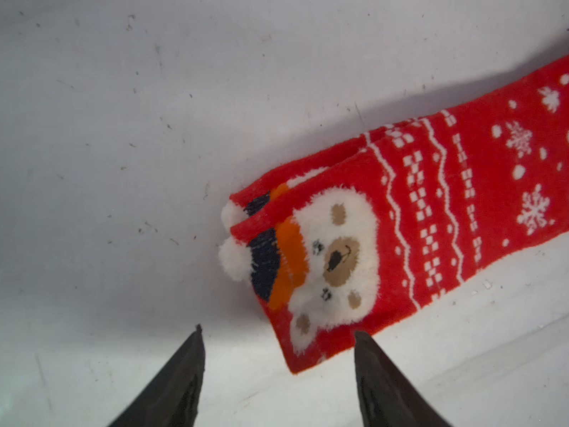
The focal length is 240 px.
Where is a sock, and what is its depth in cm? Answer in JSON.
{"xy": [500, 172], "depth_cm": 11.3}
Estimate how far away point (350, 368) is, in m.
0.135
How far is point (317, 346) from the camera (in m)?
0.100
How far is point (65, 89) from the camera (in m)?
0.094
